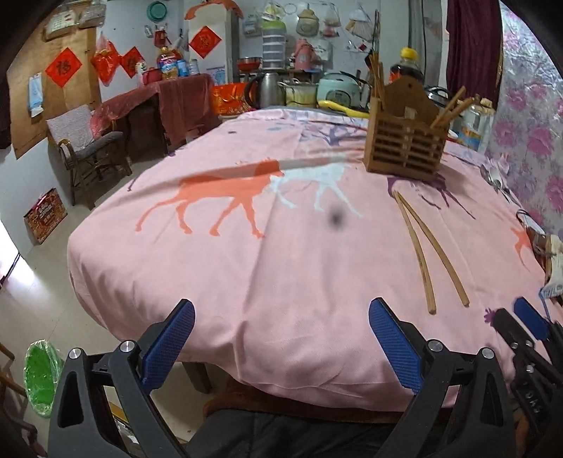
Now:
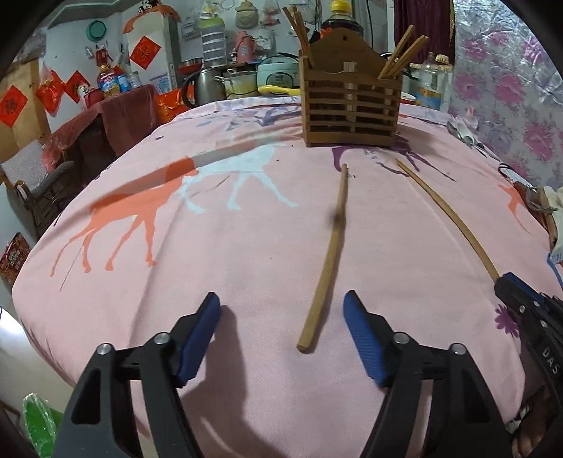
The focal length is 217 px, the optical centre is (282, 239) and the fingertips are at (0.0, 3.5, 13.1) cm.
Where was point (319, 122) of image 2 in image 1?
[380, 154]
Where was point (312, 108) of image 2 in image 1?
[377, 142]
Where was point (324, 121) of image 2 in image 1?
[384, 154]
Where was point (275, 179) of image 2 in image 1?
[346, 194]
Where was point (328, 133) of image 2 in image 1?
[385, 164]
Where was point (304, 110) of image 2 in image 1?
[371, 142]
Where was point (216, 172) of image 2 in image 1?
[299, 178]
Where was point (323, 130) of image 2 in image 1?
[382, 161]
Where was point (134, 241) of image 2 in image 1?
[236, 217]
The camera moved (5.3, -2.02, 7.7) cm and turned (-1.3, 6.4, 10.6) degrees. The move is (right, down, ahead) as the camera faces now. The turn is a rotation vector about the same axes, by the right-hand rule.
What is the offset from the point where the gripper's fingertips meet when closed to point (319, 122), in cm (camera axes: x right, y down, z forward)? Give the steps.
Match in image 1: (380, 154)
Lens distortion: too large to triangulate
Estimated depth ~ 26.8 cm
Right of the camera ~ 5.2 cm
Down from the camera ~ -16.3 cm
Offset = (right, down, depth) - fingertips = (5.2, -16.3, 26.8) - (0.0, 3.5, 13.1) = (5.2, -19.8, 13.7) cm
Between the fingers? no
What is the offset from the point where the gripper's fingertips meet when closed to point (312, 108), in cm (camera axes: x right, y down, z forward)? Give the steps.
Match in image 1: (377, 142)
Lens distortion: too large to triangulate
Estimated depth ~ 25.8 cm
Right of the camera ~ 4.1 cm
Down from the camera ~ -18.1 cm
Offset = (right, down, depth) - fingertips = (4.1, -18.1, 25.8) - (0.0, 3.5, 13.1) = (4.1, -21.6, 12.7) cm
Between the fingers? no
